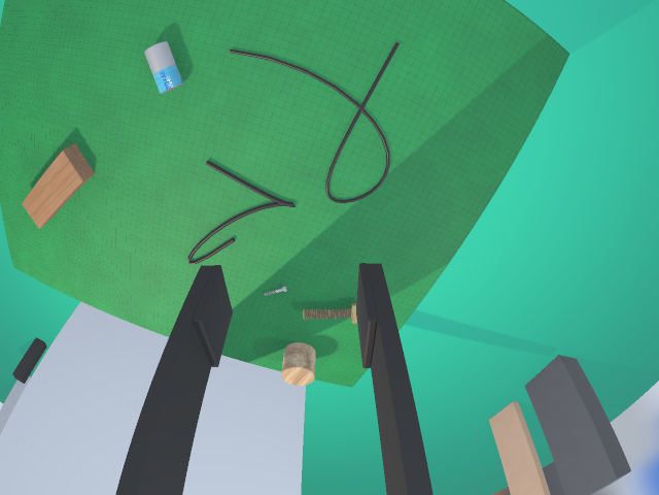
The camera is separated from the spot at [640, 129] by 82.5 cm.
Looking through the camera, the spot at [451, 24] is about 25.6 cm away.
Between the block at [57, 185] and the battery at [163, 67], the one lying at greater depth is the block.
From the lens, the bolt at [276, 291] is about 43.2 cm away.
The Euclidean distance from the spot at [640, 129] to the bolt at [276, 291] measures 149.7 cm.
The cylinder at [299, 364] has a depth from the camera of 46.0 cm.
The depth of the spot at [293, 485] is 64.1 cm.
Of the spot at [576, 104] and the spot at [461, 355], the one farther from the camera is the spot at [461, 355].
